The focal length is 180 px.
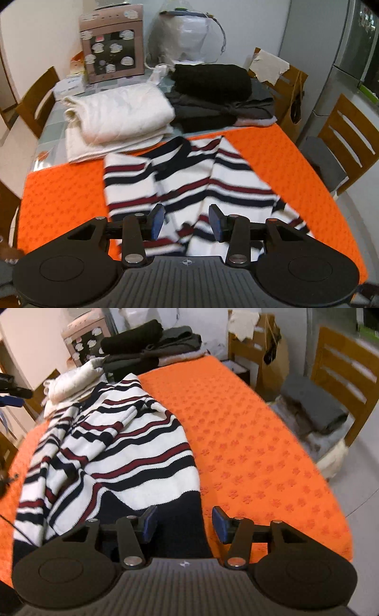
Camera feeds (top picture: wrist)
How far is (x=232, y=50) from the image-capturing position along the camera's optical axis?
0.972 meters

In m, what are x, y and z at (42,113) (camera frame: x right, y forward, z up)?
(-0.598, 0.537, 0.217)

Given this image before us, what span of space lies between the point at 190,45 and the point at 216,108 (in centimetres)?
34.4

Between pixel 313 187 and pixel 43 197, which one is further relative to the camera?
pixel 313 187

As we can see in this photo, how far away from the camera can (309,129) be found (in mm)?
1044

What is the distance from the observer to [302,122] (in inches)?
43.08

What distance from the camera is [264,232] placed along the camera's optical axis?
3.36 inches

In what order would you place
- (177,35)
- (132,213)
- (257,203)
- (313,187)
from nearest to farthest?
(132,213)
(257,203)
(313,187)
(177,35)

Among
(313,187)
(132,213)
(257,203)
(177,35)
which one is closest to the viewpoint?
(132,213)

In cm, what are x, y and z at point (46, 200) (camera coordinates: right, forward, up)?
(-32.4, 31.3, -8.1)

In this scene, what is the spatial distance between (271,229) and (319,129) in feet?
4.222

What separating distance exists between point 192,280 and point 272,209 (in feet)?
1.107

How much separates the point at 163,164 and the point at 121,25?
618 mm

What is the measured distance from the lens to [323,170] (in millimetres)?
665

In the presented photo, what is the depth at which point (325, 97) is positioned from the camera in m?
0.852

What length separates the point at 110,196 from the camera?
0.996 feet

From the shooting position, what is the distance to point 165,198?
0.341m

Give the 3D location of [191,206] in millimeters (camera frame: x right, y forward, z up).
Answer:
(8, 332, -76)

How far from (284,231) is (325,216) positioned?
15.67 inches

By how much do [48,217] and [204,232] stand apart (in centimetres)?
33.1

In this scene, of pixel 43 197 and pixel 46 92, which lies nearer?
pixel 43 197

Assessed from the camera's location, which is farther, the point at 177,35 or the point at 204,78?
the point at 177,35

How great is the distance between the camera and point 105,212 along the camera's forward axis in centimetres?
31.6
